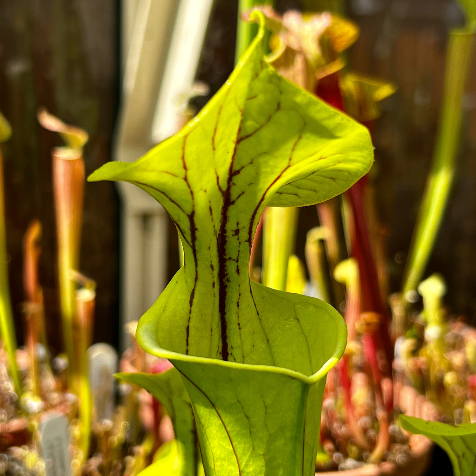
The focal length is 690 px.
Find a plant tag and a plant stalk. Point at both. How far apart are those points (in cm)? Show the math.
Plant tag: pixel (102, 378), depth ≈ 45.9 cm
Plant stalk: pixel (68, 239), depth ≈ 47.1 cm
Difference across the image ≈ 9.7 cm
Depth difference = 47.1 − 45.9 = 1.2 cm
Straight-line distance = √(difference across the image² + depth difference²) = √(9.7² + 1.2²) = 9.8 cm
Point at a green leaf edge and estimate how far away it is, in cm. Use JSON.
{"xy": [309, 380], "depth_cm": 25.8}
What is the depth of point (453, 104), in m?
0.505
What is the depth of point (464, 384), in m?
0.571
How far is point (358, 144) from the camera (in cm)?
25.1
